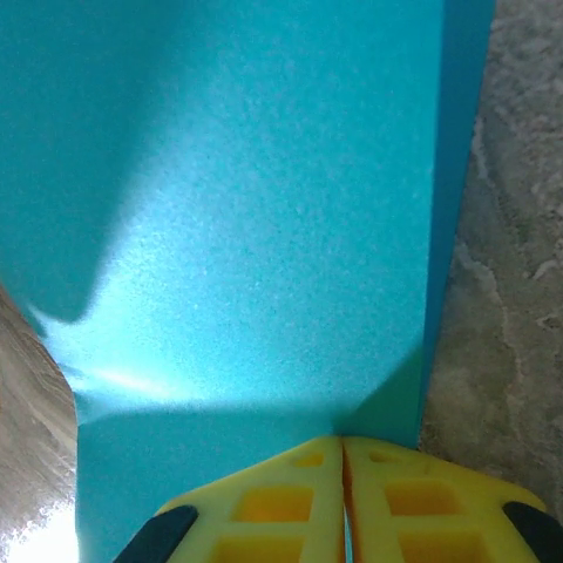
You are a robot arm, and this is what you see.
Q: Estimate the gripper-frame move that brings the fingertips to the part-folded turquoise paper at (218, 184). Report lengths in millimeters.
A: Roughly 23 millimeters to the left, 53 millimeters up and 9 millimeters forward.
